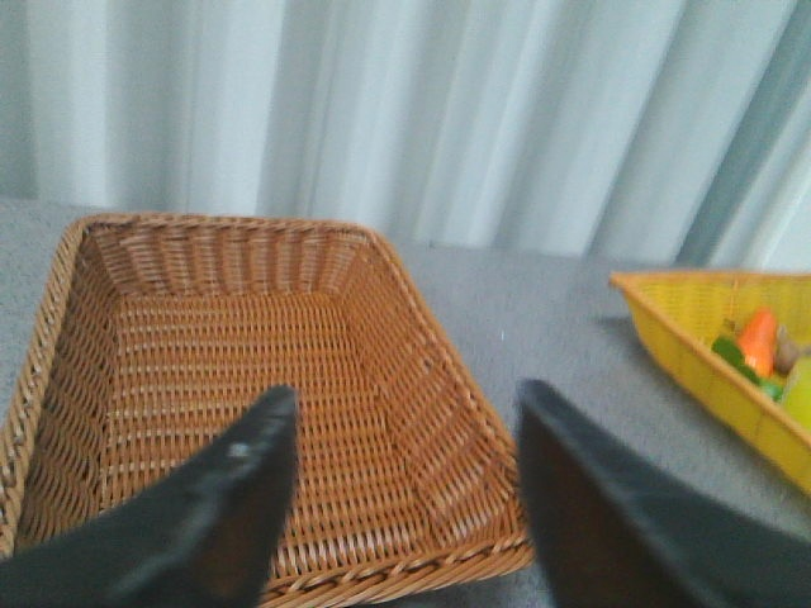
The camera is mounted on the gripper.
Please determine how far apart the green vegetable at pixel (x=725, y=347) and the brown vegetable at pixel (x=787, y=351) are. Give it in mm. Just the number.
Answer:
104
